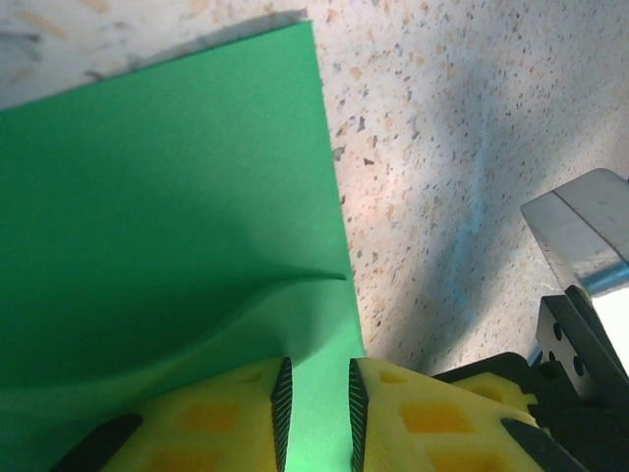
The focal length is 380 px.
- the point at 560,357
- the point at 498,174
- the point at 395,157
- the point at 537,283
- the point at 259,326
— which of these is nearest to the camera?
the point at 259,326

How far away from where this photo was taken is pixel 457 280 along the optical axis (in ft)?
0.53

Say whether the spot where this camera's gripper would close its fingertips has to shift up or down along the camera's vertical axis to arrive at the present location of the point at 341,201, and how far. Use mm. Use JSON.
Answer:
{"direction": "up", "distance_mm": 43}

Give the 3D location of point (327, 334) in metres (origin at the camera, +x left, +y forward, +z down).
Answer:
(-0.003, 0.099, 0.026)

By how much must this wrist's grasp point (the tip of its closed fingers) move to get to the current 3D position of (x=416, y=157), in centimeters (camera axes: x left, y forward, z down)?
(-2.8, 1.8, -5.7)

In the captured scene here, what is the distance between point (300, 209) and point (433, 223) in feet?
0.21

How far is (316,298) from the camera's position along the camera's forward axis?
0.302ft

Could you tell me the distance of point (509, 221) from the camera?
185 mm

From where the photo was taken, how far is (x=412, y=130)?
10.5 centimetres

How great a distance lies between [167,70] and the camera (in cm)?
5.6

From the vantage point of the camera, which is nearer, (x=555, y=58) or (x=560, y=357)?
(x=560, y=357)

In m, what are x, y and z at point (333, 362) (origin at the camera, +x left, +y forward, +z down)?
(-0.005, 0.105, 0.035)

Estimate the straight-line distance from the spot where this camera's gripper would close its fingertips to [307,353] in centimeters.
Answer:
0.6

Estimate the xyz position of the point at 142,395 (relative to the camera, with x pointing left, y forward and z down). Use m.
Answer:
(0.030, 0.066, 0.028)

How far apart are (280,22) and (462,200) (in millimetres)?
98

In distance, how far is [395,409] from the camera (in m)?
0.07

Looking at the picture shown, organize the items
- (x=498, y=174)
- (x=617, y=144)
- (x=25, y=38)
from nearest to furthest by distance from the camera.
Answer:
1. (x=25, y=38)
2. (x=498, y=174)
3. (x=617, y=144)

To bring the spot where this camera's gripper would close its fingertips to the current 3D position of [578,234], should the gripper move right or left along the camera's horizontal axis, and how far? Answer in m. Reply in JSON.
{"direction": "right", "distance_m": 0.061}

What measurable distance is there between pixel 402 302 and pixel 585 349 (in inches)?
2.46

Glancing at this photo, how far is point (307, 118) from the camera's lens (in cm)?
7.8

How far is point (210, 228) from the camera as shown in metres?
0.07

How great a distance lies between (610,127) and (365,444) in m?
0.33

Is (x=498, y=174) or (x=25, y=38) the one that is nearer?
(x=25, y=38)

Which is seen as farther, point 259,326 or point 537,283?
point 537,283

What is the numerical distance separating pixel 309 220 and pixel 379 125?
31 millimetres

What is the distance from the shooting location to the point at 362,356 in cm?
11.7

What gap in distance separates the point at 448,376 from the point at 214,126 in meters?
0.13
